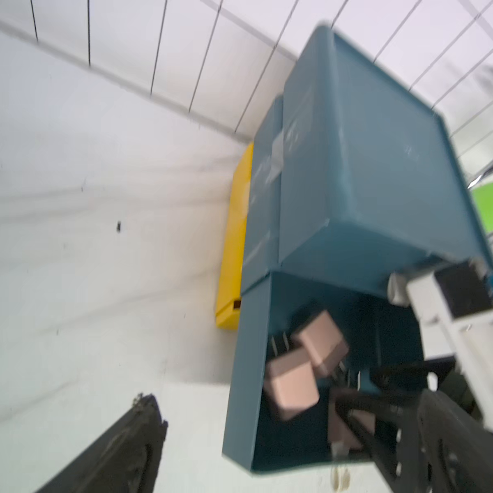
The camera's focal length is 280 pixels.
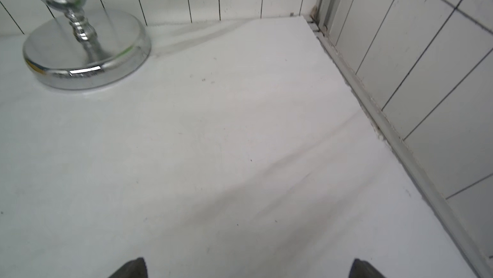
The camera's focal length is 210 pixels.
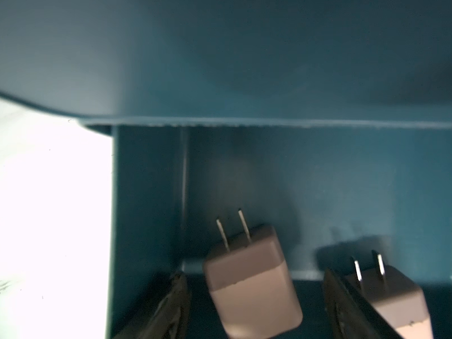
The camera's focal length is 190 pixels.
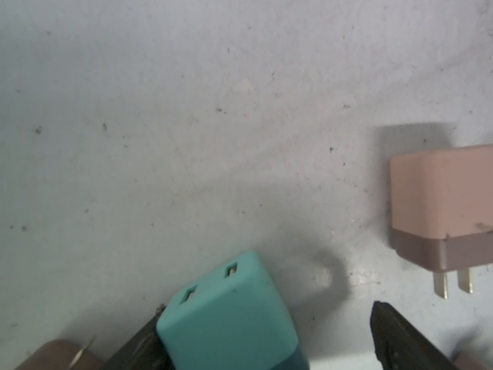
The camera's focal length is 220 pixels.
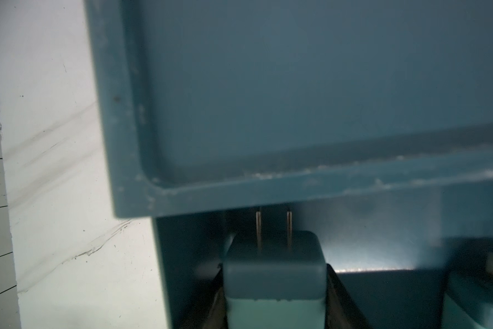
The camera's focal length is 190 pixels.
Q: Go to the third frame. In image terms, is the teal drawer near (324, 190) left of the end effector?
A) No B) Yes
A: A)
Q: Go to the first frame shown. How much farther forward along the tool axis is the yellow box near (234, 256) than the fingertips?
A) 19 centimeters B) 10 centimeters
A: A)
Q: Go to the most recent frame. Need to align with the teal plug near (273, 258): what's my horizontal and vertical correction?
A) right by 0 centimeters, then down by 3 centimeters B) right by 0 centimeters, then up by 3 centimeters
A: B)
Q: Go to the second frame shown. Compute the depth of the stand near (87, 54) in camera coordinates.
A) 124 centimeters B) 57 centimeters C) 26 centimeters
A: C)
